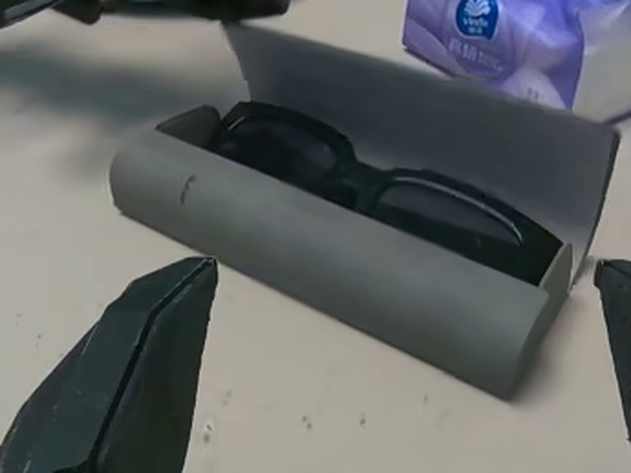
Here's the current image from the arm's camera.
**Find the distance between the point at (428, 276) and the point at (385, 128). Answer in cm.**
8.9 centimeters

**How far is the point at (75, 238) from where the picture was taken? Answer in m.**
0.241 meters

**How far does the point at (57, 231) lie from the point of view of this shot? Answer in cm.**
24.3 centimeters

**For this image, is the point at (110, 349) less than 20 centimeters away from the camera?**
Yes

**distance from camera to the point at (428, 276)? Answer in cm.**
19.9 centimeters

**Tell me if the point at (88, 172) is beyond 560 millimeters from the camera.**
No

